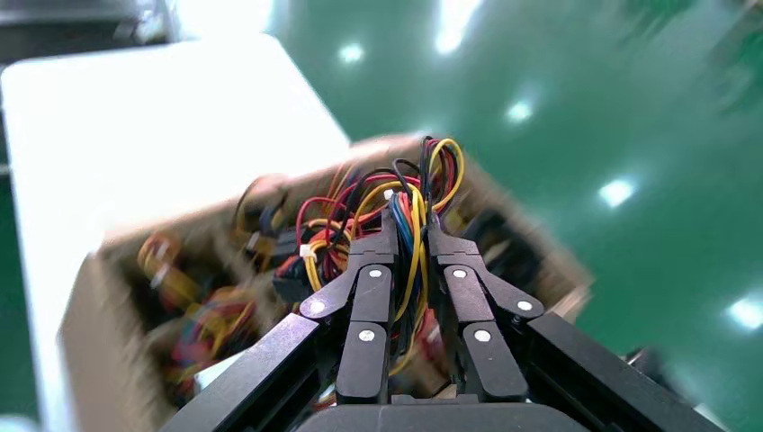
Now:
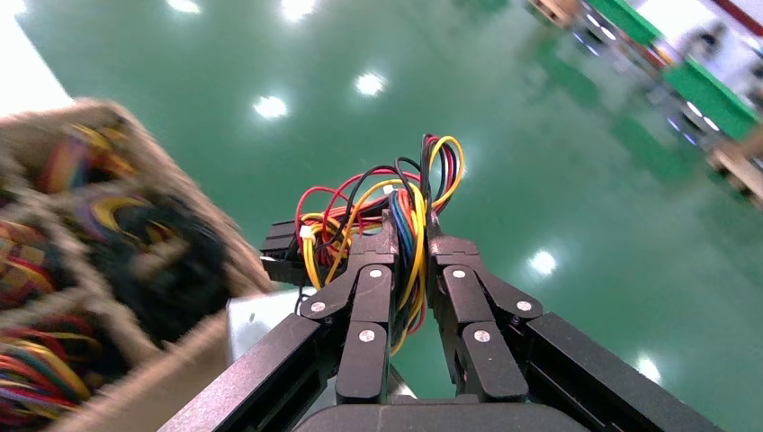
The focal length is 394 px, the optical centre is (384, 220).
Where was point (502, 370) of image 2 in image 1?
on the gripper
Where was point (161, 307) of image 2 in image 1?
hidden
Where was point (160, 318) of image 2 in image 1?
hidden
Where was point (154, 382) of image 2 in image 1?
hidden
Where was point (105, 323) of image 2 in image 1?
hidden
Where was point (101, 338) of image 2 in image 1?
hidden
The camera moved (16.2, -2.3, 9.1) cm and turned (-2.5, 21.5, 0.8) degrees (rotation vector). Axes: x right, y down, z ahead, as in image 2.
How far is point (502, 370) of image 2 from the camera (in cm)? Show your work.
In image 1: it moves with the camera, so can't triangulate
Estimated depth ~ 7.8 cm
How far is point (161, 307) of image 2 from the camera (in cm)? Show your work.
In image 1: hidden, so can't triangulate
Estimated depth ~ 34.9 cm
